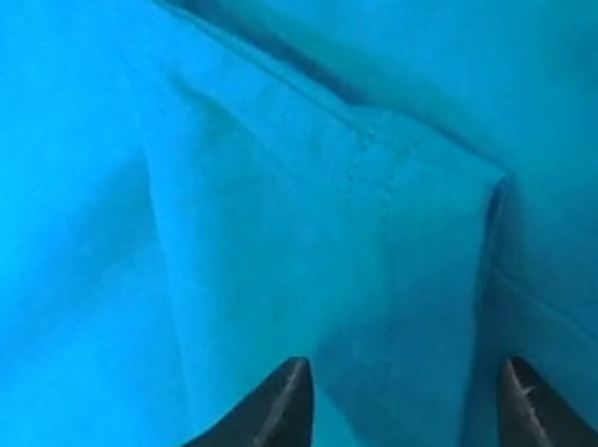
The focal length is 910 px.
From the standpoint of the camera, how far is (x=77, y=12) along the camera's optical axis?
0.572ft

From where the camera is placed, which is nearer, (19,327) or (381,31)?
(381,31)

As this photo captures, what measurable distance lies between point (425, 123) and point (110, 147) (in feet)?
0.219

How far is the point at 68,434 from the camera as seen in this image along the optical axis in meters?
0.199

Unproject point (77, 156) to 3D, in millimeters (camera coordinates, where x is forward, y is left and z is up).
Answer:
(181, 42, 13)

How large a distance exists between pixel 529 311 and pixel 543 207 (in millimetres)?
17

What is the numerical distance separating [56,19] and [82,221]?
0.038m

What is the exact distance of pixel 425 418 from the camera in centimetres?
14.6

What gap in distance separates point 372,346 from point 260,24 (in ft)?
0.182

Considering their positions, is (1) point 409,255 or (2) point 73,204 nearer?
(1) point 409,255

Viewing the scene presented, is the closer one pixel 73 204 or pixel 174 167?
pixel 174 167

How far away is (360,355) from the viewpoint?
148 millimetres

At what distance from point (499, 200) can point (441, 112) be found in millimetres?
17

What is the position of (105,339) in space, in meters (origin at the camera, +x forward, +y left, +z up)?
(0.188, 0.038, -0.023)

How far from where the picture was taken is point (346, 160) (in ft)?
0.451

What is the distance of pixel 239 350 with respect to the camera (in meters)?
0.153

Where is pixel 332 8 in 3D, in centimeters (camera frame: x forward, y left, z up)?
(14.6, -0.6, 3.4)

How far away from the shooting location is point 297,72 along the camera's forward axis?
0.454 ft

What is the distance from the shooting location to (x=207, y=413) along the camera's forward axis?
0.161 metres

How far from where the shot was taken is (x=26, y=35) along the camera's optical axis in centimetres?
18.1

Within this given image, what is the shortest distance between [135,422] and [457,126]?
0.095m
